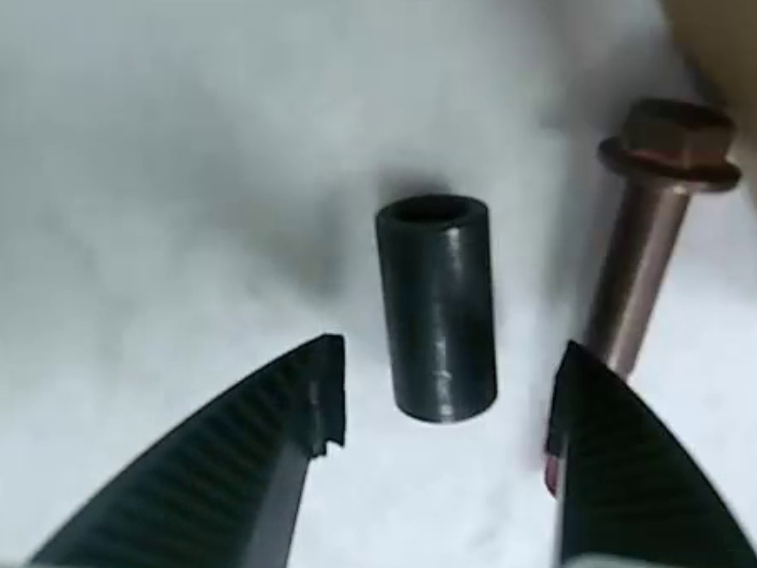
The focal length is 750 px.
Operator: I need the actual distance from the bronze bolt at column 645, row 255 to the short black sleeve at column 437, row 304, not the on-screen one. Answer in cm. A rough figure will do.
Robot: ~4 centimeters
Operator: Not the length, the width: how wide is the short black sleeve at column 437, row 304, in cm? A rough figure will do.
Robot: Roughly 2 centimeters.
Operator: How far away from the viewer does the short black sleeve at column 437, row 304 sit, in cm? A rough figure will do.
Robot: About 12 centimeters from the camera.
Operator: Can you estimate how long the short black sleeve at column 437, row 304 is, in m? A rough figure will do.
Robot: Around 0.04 meters, longest side.
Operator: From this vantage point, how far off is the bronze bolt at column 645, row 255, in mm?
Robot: About 123 millimeters.
